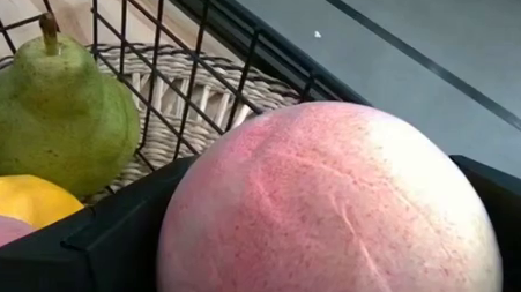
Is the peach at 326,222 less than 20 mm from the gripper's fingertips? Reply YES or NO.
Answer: NO.
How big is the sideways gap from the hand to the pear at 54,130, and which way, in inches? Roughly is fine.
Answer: left 4
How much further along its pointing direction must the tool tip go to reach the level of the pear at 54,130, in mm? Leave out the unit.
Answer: 51
